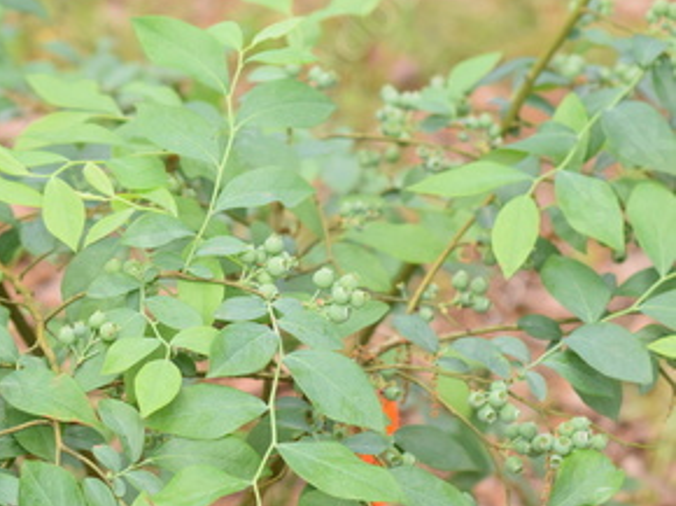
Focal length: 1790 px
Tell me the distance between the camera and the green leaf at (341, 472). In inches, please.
26.2
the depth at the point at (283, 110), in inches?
31.2
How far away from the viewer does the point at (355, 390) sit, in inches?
26.9
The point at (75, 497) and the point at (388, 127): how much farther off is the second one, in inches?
10.4
